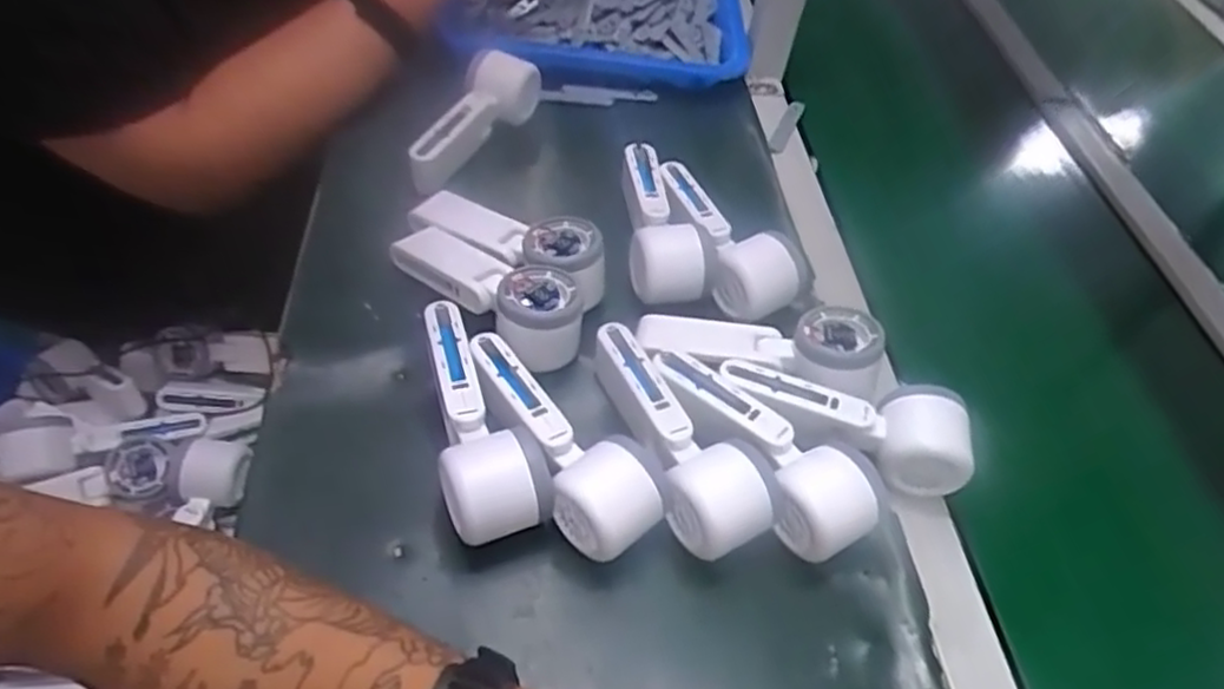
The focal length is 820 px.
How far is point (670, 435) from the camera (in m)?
0.495
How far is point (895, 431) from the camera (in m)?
0.510
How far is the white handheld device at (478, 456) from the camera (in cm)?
51.2
